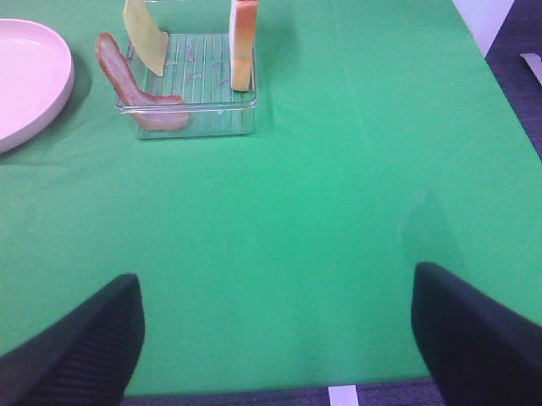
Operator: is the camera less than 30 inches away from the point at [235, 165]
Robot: yep
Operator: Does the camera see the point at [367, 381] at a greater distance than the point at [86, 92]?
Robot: nope
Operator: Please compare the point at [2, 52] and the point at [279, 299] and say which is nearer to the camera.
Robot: the point at [279, 299]
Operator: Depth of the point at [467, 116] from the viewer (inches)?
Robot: 17.9 inches
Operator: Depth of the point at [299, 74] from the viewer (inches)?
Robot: 19.5 inches
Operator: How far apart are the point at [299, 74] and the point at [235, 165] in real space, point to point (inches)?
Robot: 5.9 inches
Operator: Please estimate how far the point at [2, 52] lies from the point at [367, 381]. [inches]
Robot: 20.4 inches
